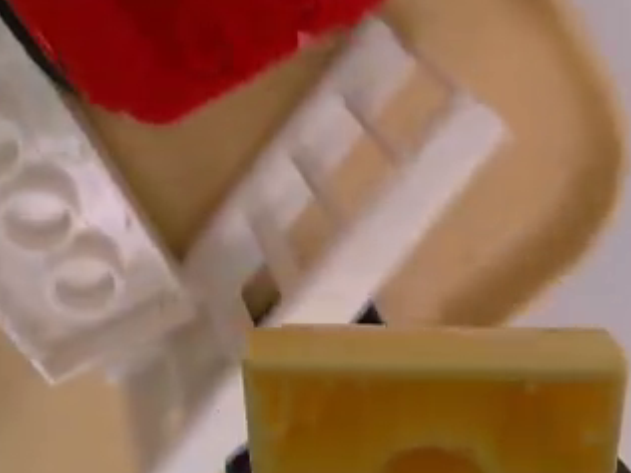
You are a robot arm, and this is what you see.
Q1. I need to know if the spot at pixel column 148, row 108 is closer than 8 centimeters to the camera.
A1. No.

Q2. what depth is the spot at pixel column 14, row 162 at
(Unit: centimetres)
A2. 14.0 centimeters.

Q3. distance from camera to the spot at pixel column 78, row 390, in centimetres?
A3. 18.3 centimeters.

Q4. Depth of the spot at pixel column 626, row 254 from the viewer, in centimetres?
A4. 20.6 centimeters.

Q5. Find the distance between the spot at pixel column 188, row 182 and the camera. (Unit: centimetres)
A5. 16.3 centimeters.

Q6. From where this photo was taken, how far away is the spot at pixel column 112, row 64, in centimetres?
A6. 12.0 centimeters.

